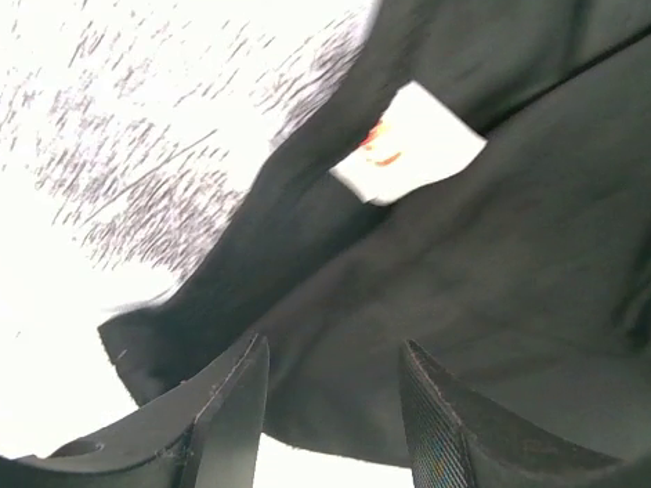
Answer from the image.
As the crow flies, the surface at 603,255 to the surface at 289,375 is 4 inches.
In camera coordinates, the surface at 436,256 has a depth of 6 inches.
The distance from the camera to the surface at 156,440 comes out to 3 inches.
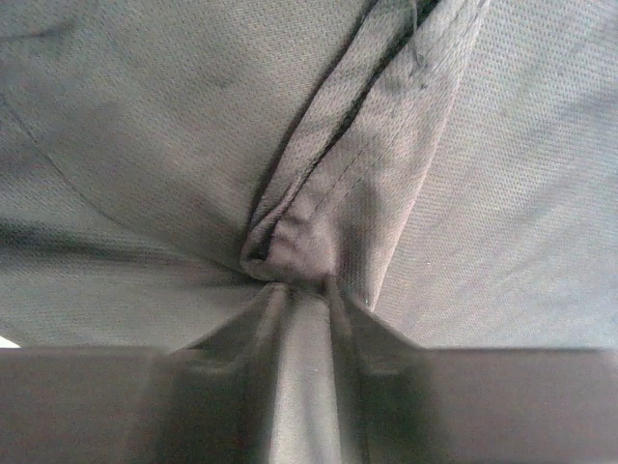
As the crow flies, the surface at 148,118 to the surface at 247,132 is 1 inch.
In camera coordinates, the surface at 247,132 has a depth of 5 inches.
The distance from the camera to the surface at 552,432 comes out to 1 inch.
